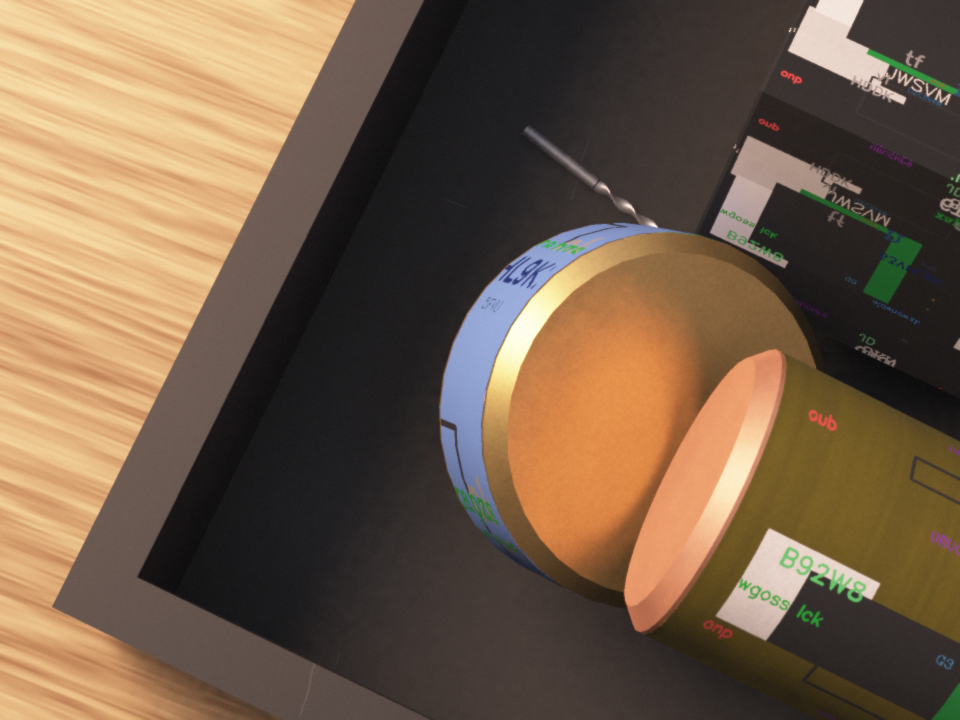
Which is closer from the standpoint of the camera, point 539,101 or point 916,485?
point 916,485

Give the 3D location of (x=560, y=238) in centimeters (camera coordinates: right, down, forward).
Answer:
(1.8, -2.8, 60.9)

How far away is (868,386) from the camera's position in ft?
2.18

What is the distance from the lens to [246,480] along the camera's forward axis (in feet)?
2.17

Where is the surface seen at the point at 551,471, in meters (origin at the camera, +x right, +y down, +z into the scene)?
(0.016, 0.024, 0.587)

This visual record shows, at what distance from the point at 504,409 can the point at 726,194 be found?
75 millimetres

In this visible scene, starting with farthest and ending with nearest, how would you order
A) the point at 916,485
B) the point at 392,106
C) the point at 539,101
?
the point at 539,101
the point at 392,106
the point at 916,485

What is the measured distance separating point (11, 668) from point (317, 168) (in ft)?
0.51

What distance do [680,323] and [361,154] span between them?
0.09 meters

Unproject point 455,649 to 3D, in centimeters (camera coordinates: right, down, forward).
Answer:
(-0.6, 7.1, 65.7)

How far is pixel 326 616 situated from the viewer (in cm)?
65.8

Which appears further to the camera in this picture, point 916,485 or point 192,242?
point 192,242

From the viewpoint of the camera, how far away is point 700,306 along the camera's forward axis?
1.952 feet

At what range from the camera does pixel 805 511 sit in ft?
1.75

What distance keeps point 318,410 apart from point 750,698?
12.7 centimetres

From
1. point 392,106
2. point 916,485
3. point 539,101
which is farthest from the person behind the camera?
point 539,101

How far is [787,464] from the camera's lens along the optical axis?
0.54 m

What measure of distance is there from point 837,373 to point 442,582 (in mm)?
110

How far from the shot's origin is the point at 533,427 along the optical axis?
58.4 centimetres

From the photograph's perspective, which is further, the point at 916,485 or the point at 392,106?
the point at 392,106

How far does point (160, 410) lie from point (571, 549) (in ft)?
0.31

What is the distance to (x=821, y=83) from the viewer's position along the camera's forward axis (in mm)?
582

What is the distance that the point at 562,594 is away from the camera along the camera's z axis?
0.66m
